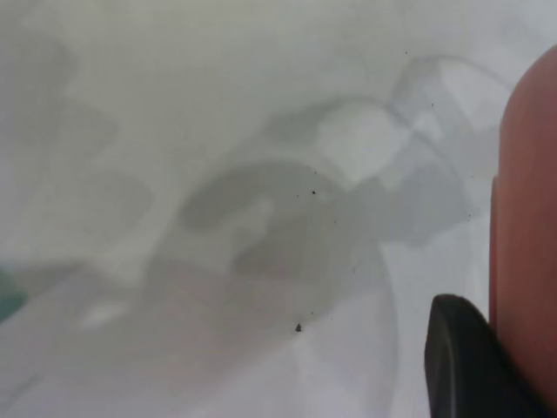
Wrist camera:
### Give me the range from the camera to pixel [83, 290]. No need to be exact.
27 centimetres

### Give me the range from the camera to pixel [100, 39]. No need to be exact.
29 centimetres

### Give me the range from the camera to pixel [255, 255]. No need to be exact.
31 centimetres

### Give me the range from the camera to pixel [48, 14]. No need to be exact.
28 centimetres

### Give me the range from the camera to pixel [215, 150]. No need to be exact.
31 centimetres

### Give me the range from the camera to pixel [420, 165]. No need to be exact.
38 centimetres

